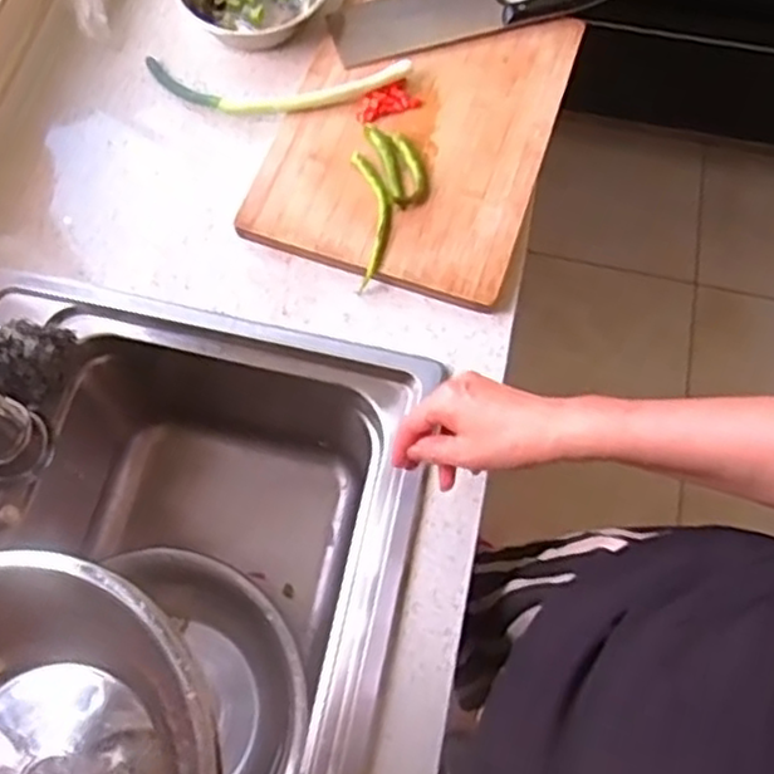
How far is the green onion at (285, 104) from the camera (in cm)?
85.8
